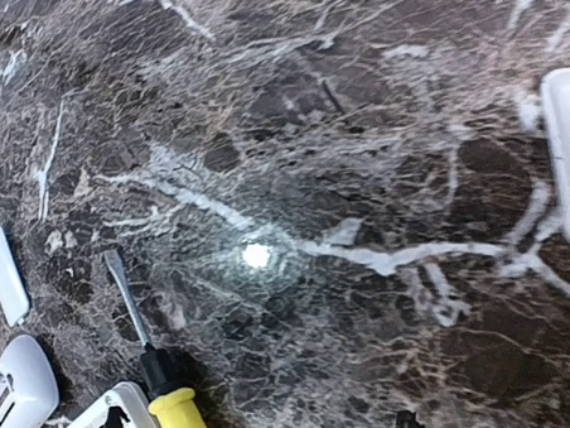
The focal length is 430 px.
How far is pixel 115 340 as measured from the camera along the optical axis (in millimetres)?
179

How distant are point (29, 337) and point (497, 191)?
22.8 centimetres

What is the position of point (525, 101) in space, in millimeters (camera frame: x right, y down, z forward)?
(79, -37, 124)

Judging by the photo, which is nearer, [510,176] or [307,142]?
[510,176]

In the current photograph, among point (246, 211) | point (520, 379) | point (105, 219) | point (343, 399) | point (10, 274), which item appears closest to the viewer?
point (520, 379)

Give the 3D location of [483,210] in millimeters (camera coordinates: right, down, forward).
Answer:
(62, -2, 125)

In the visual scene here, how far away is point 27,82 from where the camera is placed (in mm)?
248

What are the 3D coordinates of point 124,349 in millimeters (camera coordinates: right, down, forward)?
(-71, 60, 175)

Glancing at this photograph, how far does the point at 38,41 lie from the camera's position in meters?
0.252

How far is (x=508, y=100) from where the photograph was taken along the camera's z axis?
126mm

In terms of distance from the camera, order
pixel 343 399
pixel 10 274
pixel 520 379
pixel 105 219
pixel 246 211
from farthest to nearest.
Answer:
pixel 10 274, pixel 105 219, pixel 246 211, pixel 343 399, pixel 520 379

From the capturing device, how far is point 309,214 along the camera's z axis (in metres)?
0.149

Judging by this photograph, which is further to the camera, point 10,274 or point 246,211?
point 10,274

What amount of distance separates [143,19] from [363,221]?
0.158 meters

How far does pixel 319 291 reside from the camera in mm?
144

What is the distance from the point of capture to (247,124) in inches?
6.52

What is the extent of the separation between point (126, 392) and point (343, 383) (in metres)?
0.091

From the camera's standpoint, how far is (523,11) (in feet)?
0.414

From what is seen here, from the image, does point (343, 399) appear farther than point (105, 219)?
No

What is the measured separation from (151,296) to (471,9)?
0.168 metres

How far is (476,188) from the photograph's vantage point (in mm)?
127

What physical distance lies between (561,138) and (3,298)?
28.5cm

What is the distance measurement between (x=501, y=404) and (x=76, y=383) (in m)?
0.188
